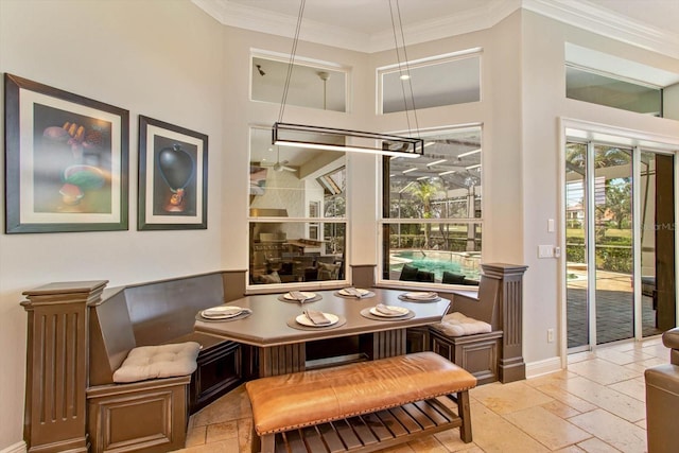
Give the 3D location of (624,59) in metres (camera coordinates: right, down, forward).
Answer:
(3.16, -1.85, 3.54)

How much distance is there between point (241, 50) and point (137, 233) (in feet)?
7.06

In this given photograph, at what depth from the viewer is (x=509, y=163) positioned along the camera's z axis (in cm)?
314

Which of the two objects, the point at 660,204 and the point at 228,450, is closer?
the point at 228,450

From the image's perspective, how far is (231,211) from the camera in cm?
335

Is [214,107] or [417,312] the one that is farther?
[214,107]

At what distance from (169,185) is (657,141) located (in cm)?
537

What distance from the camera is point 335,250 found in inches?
151

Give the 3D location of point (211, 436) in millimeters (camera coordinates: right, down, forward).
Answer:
(-872, 1432, 2174)

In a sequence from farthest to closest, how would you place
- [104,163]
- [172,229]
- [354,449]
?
[172,229] > [104,163] > [354,449]

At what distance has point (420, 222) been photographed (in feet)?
12.1

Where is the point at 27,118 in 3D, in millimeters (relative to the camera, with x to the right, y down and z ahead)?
(-1896, -657, 1935)

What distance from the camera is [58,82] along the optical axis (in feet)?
6.85

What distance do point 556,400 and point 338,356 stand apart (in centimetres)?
183

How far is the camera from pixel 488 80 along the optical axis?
11.0ft

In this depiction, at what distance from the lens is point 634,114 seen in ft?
11.9

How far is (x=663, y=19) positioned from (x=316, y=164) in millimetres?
3997

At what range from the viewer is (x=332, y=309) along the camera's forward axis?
2.40 metres

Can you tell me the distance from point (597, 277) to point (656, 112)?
2.30 m

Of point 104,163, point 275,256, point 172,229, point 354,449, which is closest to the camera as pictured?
point 354,449

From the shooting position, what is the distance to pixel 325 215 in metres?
3.80

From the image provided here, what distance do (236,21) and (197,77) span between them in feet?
2.63

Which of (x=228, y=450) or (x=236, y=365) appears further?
(x=236, y=365)
